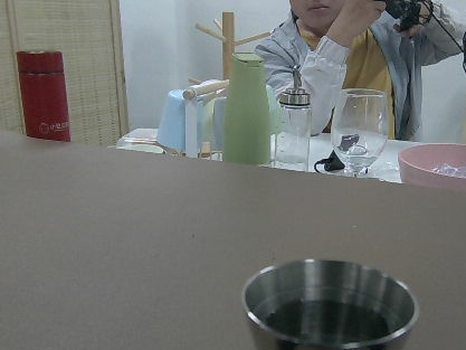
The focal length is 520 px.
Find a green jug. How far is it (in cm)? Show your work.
Pixel: (246, 123)
Edge pixels: (226, 107), (269, 109)
Size in pixels = √((269 − 226)² + (109 − 107)²) = 43 px
Physical size ≈ 5.9 cm
Depth = focal length × physical size / size in pixels = 520 × 5.9 / 43 = 71.3 cm
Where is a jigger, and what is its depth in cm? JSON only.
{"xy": [331, 322], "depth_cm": 15.9}
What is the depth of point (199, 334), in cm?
31.8
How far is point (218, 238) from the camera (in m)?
0.45
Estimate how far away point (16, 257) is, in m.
0.41
